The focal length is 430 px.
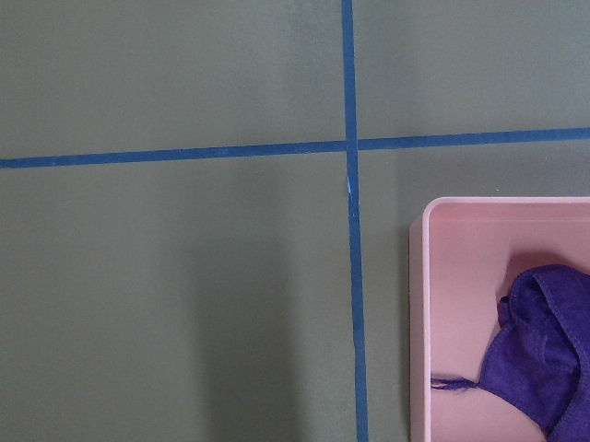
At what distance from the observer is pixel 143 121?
41.3 cm

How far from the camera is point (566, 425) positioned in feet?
1.105

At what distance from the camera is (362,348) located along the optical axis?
38.7cm

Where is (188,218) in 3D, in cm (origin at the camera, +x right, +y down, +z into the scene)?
(-10.2, -0.1, 40.5)

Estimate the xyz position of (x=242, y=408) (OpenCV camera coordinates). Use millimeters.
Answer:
(-49, 175, 394)

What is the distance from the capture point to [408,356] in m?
0.382

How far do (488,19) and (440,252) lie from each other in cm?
21.7

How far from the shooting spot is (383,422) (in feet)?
1.254

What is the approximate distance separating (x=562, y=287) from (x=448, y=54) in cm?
22.4

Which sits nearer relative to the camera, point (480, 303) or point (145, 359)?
point (480, 303)

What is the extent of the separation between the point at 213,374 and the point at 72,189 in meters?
0.225

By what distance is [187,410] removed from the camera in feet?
1.307

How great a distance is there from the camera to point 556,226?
0.372m

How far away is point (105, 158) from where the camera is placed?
414 millimetres

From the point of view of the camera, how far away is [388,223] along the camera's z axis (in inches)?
15.31

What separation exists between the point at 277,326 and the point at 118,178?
0.209 meters

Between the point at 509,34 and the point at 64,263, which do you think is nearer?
the point at 509,34

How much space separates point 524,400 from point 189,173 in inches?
14.17

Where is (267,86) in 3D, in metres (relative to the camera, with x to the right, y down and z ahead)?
(-0.027, -0.127, 0.403)

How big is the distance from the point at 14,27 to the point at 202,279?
1.053 ft

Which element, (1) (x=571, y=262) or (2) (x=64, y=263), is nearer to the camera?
(1) (x=571, y=262)
